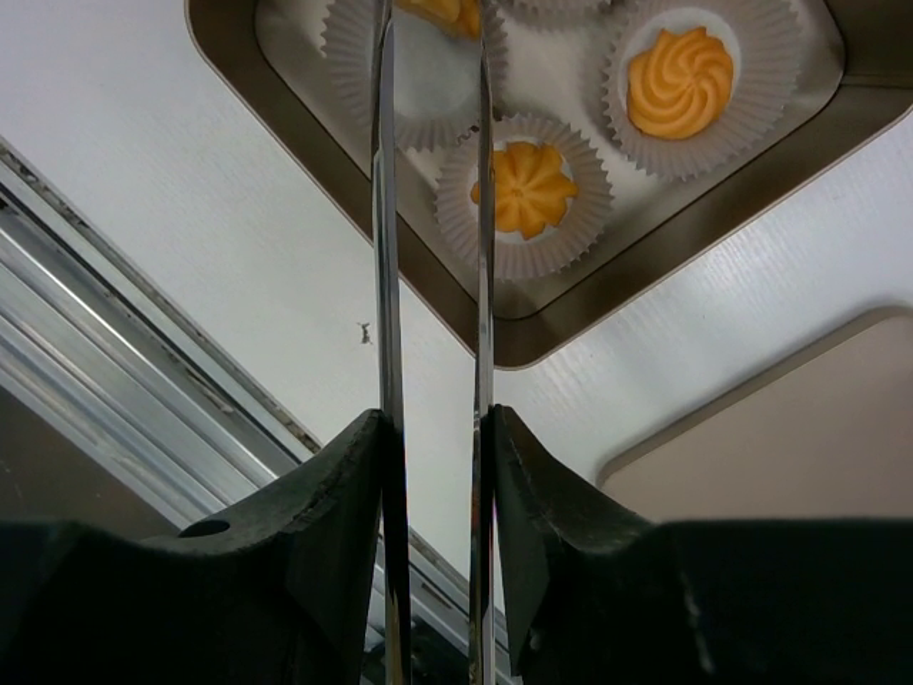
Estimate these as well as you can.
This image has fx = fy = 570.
The frilly white paper cup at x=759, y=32 should sit in the middle of the final image. Adding canvas is not allowed, only trimming: which side, right or left? Answer: left
If the camera image were accidentally flipped horizontally once, which side of the gripper would the frilly white paper cup be on, left or right? Answer: left
